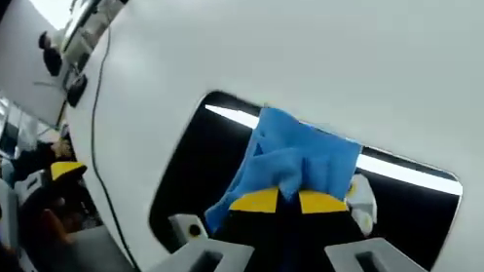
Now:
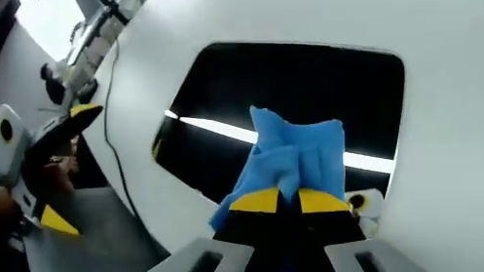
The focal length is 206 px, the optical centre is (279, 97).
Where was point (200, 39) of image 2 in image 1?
[199, 68]
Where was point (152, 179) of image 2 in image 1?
[149, 241]
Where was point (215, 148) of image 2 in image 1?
hidden
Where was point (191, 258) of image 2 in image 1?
on the gripper
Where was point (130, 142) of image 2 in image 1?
[120, 185]
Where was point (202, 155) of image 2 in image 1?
hidden
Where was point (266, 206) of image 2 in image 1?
on the gripper
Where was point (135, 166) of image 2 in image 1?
[128, 216]
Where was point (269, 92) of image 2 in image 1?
hidden
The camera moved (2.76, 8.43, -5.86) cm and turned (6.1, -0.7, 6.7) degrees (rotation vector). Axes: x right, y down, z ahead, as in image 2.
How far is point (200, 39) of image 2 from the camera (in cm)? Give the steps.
In image 1: (199, 68)
Lens distortion: too large to triangulate
Depth ≈ 27.0 cm
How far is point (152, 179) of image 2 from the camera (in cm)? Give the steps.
In image 1: (149, 241)
Lens distortion: too large to triangulate
Depth ≈ 18.2 cm
